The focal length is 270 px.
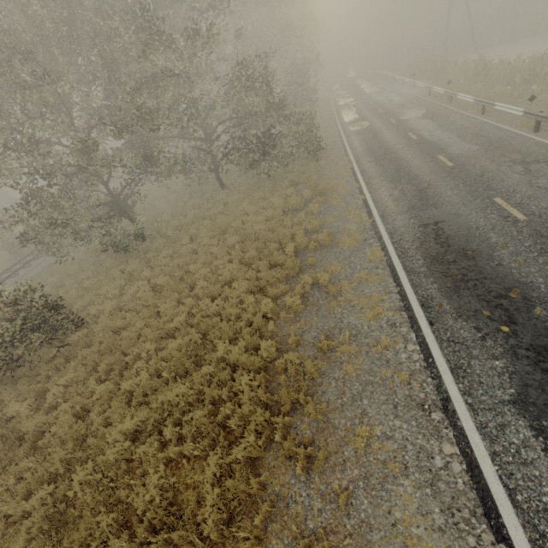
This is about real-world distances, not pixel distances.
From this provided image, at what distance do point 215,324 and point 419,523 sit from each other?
650 centimetres

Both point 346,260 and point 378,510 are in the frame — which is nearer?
point 378,510

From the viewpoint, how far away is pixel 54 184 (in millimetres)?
11461

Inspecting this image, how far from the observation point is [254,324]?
26.2ft

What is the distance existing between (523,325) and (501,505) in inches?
132

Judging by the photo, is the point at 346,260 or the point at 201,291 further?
the point at 201,291

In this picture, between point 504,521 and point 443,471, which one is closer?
point 504,521

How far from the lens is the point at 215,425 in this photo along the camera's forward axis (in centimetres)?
589

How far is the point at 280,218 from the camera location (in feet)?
44.2

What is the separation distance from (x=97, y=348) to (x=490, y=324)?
36.0 ft

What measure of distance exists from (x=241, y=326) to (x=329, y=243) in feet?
14.9

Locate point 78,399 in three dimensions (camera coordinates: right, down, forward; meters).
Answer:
(-5.58, 3.58, 7.82)

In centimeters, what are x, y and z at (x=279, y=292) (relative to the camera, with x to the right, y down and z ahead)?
(18, 61, 903)

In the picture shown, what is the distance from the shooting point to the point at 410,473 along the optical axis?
4445 millimetres

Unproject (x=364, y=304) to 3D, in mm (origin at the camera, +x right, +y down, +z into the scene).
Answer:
(2484, 836, 7535)

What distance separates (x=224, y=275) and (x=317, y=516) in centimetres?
777

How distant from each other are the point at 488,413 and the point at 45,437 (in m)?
10.2

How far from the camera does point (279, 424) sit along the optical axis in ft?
17.8

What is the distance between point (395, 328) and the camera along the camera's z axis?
6.66m

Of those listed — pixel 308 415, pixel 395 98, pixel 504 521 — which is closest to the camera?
pixel 504 521

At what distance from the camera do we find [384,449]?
4.81m

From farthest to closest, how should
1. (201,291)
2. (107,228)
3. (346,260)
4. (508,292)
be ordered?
(107,228) > (201,291) > (346,260) > (508,292)
